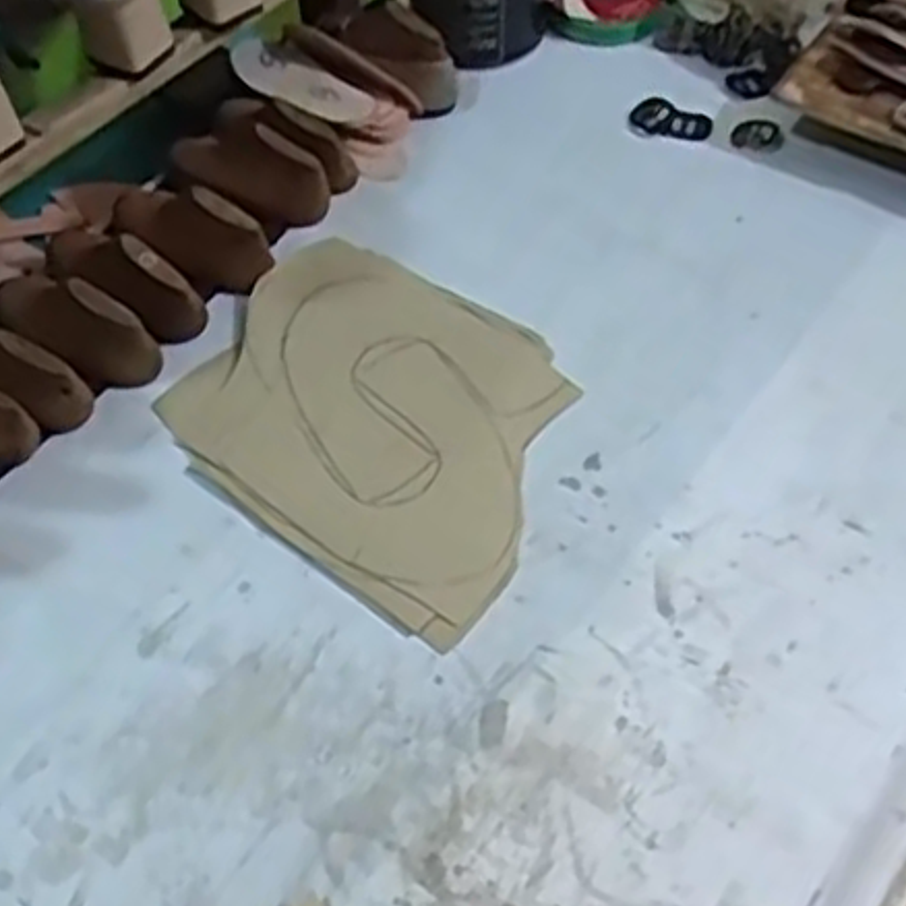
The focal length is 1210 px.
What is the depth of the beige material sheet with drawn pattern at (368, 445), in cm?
76.5
